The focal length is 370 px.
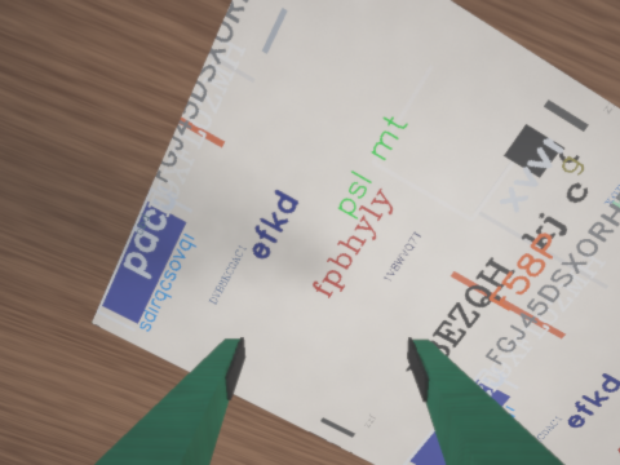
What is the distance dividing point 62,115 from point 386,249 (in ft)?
0.52

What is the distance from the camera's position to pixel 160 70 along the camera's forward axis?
0.16 meters

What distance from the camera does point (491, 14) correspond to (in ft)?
0.48

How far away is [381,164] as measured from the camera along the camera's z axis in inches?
6.46

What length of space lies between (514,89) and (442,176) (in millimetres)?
44

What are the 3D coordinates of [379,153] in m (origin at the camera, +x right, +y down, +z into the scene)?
(0.030, -0.035, 0.163)

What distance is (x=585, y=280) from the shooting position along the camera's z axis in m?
0.17

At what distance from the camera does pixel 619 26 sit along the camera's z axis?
14.6cm

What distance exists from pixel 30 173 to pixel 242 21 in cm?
12.1

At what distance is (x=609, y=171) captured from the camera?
0.527ft

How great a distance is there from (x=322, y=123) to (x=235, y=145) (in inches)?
1.56

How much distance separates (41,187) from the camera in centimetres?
17.4

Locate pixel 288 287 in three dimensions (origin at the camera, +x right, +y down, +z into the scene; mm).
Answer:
(-11, 27, 182)

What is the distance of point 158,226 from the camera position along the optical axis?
0.18 metres

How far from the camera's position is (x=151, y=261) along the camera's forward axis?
0.18 meters

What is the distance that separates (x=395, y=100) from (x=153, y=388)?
19.2 centimetres

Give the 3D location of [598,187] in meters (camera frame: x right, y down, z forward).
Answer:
(0.126, -0.019, 0.163)
